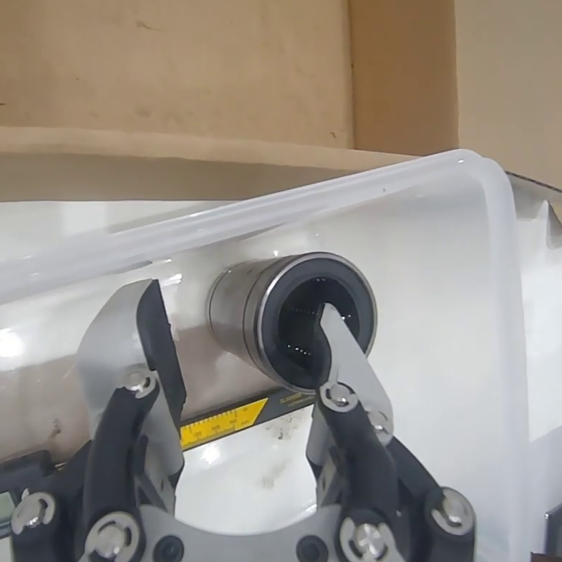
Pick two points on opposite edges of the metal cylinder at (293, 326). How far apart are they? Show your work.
True size ≈ 4.8 cm
Edges: (283, 257), (303, 392)
Apparent size = √((303 - 283)² + (392 - 257)²) = 136 px
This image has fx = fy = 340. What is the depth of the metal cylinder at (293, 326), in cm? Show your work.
Distance = focal length · true size / apparent size = 340 · 4.8 / 136 = 12.0 cm
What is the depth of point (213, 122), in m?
0.17
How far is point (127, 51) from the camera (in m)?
0.15
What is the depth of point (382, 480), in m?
0.07
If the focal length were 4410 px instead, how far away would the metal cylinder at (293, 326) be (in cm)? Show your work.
Distance = focal length · true size / apparent size = 4410 · 4.8 / 136 = 155.6 cm
